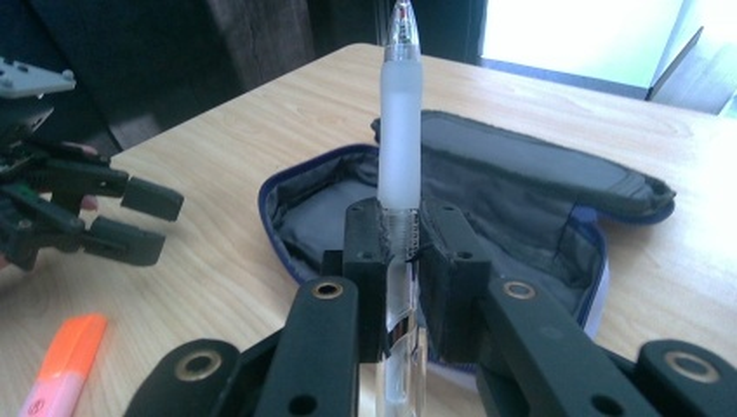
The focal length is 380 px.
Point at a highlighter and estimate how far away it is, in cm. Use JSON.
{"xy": [61, 365], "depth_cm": 21.2}
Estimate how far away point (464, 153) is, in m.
0.27
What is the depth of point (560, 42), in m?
1.66
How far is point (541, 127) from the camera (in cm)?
36.2
